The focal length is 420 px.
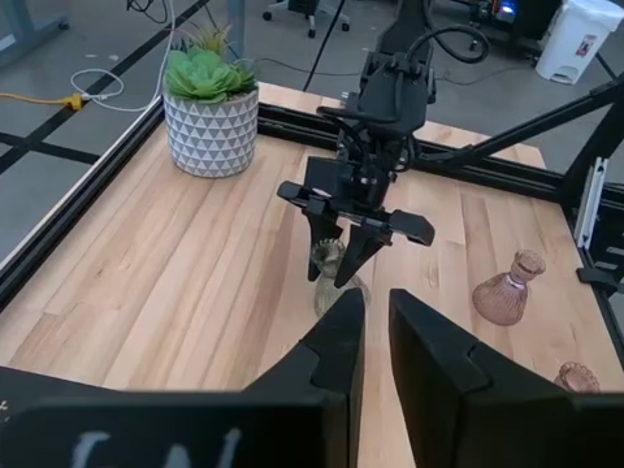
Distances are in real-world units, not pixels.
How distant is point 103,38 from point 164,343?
2927 millimetres

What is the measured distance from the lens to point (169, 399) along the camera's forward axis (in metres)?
0.036

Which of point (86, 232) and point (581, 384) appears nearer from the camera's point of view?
point (581, 384)

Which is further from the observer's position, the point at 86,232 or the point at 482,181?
the point at 482,181

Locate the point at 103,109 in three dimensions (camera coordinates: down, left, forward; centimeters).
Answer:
(-63.7, 106.5, 222.4)

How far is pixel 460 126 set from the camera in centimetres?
261.9

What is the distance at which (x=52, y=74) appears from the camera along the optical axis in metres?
2.386

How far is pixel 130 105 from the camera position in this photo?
228.0 cm

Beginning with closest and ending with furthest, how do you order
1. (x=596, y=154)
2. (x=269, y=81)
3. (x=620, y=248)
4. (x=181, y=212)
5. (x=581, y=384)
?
(x=581, y=384), (x=181, y=212), (x=596, y=154), (x=620, y=248), (x=269, y=81)

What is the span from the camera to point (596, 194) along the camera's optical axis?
0.666 m

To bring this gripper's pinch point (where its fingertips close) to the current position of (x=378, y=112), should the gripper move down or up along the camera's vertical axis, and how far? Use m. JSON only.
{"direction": "up", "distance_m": 0.131}

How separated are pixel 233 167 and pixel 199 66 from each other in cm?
14.8

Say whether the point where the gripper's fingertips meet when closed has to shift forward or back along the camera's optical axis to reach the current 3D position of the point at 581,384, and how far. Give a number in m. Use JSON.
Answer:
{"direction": "forward", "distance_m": 0.275}

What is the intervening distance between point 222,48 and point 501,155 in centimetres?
55.2

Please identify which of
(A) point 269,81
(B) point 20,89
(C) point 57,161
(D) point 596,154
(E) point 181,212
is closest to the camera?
(E) point 181,212

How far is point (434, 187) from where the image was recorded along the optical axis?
2.362 feet

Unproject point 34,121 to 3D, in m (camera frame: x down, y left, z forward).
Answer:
(-0.533, 1.309, 2.070)

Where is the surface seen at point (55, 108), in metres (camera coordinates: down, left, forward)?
(-0.624, 1.272, 2.170)

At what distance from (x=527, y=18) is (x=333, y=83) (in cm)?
201.5

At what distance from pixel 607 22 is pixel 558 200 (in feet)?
10.534

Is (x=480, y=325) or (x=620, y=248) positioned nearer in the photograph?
(x=480, y=325)

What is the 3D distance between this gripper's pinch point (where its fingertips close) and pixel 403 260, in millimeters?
492

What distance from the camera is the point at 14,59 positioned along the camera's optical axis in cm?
243.4

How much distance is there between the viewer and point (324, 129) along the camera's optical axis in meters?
0.774

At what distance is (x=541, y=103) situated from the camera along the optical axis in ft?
9.998

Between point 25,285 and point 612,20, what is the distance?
3.908 meters

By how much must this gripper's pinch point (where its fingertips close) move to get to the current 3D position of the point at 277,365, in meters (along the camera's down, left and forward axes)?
(0.001, 0.023, -0.041)
